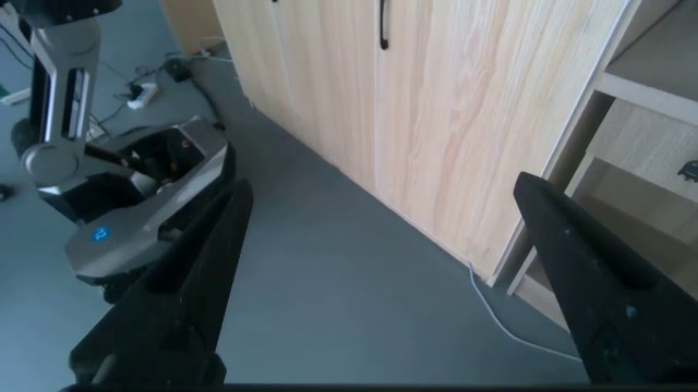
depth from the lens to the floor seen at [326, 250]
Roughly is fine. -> 112 cm
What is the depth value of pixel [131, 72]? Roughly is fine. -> 175 cm
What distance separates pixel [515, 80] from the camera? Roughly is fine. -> 62 cm
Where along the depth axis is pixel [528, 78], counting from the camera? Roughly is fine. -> 60 cm
